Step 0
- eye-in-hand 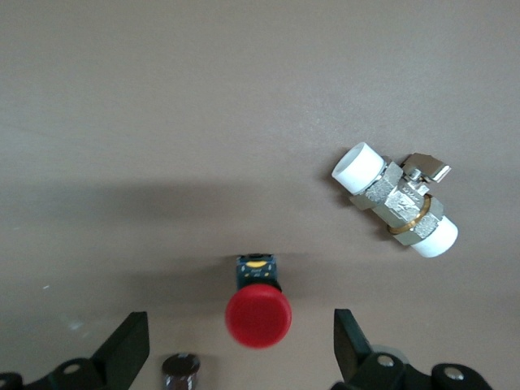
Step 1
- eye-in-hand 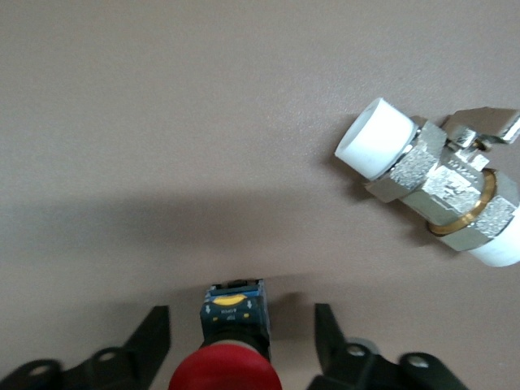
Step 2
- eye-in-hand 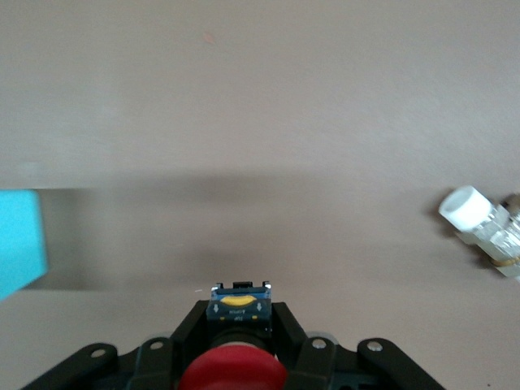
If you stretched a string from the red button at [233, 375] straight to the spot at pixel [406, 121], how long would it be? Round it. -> 25 centimeters.
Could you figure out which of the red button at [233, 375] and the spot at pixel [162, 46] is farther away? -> The spot at pixel [162, 46].
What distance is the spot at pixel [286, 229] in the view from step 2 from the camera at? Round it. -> 30 centimeters.
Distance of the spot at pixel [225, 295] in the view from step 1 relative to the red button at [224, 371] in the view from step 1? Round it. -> 5 centimeters.
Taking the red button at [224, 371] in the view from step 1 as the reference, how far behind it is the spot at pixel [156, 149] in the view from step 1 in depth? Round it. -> 7 centimeters.
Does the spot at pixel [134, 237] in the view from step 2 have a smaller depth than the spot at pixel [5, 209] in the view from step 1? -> No.
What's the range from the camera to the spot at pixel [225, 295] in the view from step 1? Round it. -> 14 centimeters.
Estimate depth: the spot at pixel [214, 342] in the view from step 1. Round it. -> 11 centimeters.
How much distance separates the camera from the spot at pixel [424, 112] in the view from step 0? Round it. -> 25 centimeters.
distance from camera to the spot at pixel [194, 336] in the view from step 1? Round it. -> 18 centimeters.
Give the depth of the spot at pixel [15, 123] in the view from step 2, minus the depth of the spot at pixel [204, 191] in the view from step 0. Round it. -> 7 centimeters.
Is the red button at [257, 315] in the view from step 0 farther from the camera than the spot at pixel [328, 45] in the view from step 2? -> No.
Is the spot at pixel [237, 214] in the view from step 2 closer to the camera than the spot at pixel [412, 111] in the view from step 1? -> No.
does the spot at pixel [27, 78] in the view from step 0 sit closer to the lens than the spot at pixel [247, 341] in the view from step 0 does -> No.
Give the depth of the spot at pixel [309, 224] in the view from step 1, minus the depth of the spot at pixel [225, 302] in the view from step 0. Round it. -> -8 centimeters.
